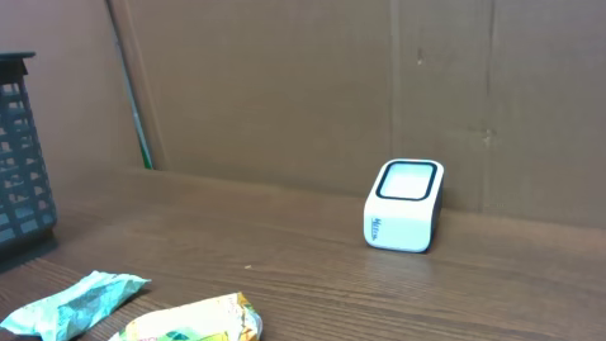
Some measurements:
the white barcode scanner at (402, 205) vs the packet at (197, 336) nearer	the packet
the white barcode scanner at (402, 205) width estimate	9.5 cm
